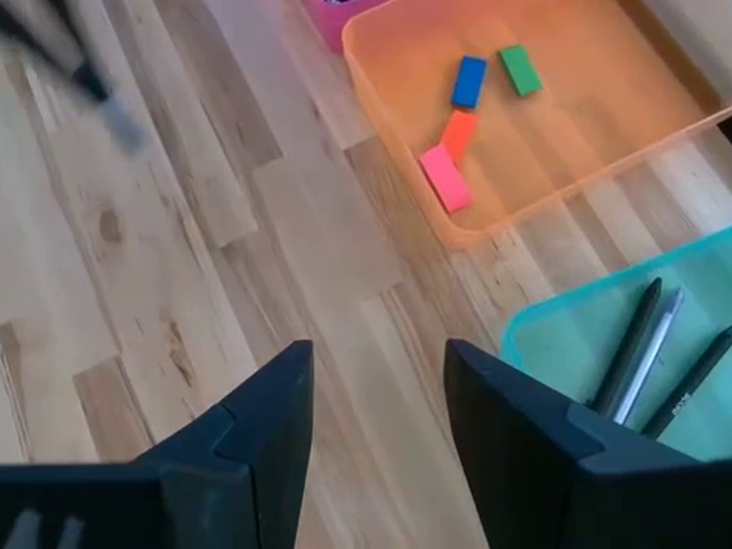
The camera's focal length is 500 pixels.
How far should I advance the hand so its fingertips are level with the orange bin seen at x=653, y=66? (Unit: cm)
34.8 cm.
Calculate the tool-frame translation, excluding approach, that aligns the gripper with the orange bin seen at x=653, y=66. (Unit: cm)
25.1 cm to the right; 7.6 cm up.
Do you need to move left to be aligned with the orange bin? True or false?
False.
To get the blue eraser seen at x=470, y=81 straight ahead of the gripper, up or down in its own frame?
Up.
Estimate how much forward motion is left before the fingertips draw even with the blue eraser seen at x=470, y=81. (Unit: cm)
34.1 cm.
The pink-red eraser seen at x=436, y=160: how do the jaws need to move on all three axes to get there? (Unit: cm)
6.5 cm to the right; 0.4 cm up; 29.6 cm forward.
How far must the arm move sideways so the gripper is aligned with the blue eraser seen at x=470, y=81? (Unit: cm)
9.7 cm to the right.
